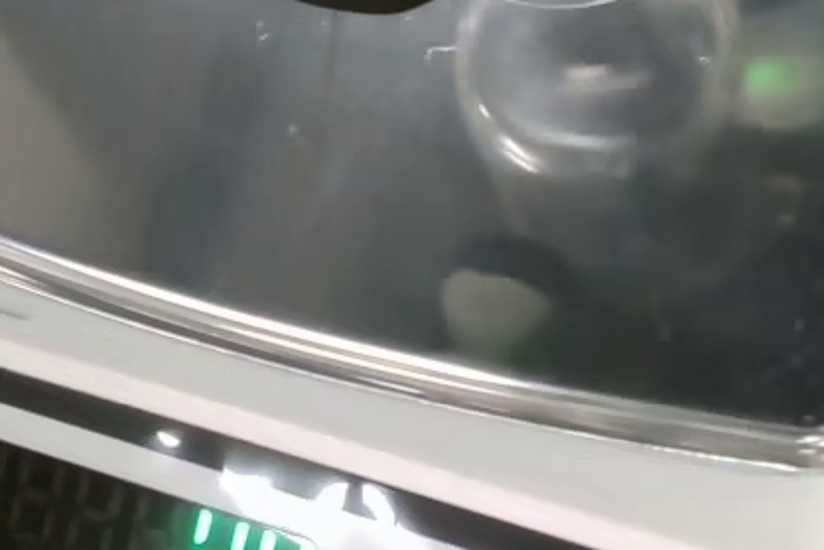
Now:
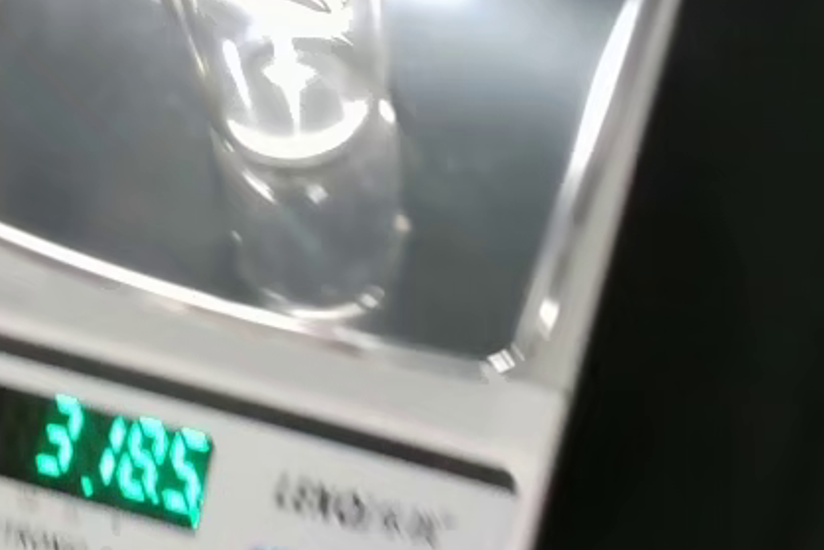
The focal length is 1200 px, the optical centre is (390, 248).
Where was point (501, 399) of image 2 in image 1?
[814, 499]
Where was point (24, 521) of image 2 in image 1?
out of view
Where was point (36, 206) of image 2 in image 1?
[34, 179]
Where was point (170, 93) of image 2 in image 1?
out of view
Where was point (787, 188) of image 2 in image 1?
out of view
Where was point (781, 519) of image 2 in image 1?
out of view
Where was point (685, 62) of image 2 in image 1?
out of view
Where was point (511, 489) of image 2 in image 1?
out of view
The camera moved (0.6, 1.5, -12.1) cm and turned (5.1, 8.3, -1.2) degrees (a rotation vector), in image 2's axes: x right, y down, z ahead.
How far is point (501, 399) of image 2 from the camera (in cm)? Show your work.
In image 1: (814, 499)
Lens distortion: small
With the camera's turn undone = (814, 499) rotated by (-5.1, -8.3, 1.2) degrees = (628, 608)
Parallax in y = 608 - 399 = 209 px
Pixels from centre = 608 - 248 = 360 px
Depth = (focal length * move down - pixels from centre * move ahead) / parallax = (1200 * 1.5 - 360 * (-12.1)) / 209 = (1800 - (-4356)) / 209 = 6156 / 209 = 29.5 cm
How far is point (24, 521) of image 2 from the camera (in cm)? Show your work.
In image 1: out of view, so can't triangulate
Depth by eye: about 31.4 cm
